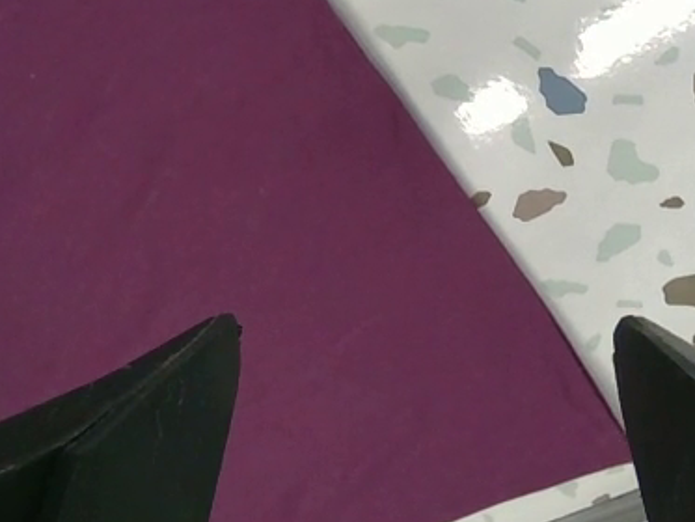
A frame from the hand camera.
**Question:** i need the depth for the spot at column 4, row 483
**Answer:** Around 72 mm.

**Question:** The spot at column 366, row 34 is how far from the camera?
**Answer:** The depth is 254 mm.

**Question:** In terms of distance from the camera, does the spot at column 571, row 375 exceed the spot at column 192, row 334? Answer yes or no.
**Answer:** yes

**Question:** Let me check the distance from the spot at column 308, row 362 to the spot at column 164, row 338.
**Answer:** approx 64 mm

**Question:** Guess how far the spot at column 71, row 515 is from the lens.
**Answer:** That's 84 mm.

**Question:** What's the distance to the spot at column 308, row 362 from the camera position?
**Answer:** I'd estimate 330 mm.

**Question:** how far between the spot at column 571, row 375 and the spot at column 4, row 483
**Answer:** Close to 271 mm.

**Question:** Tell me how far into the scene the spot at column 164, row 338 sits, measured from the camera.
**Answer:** About 336 mm.

